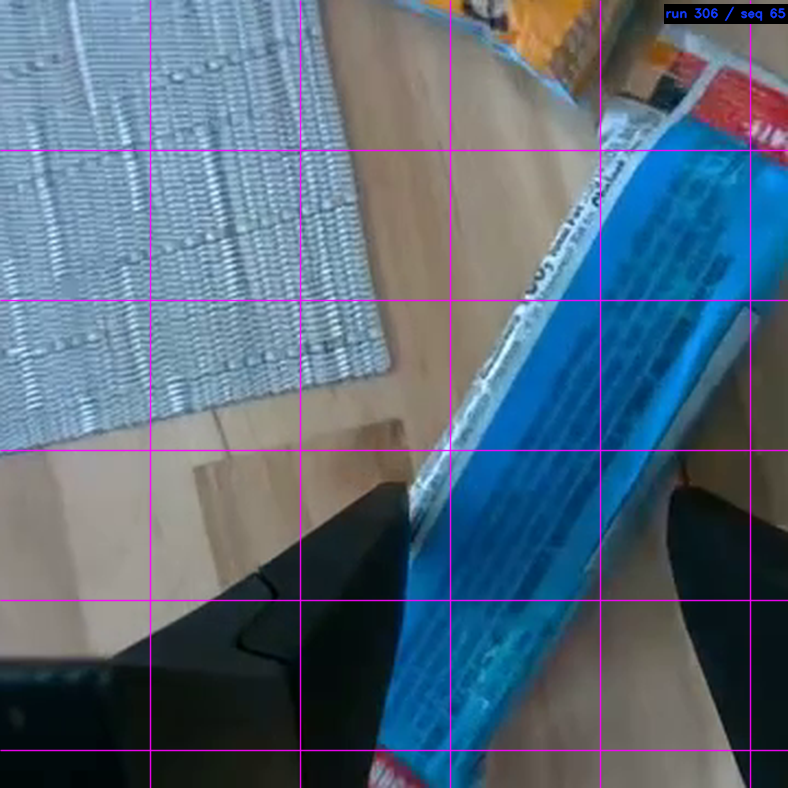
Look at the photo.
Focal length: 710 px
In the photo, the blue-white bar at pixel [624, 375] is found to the right of the gripper.
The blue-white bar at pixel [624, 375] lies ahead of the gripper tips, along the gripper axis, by 0.5 cm.
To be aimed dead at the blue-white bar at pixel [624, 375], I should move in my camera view up.
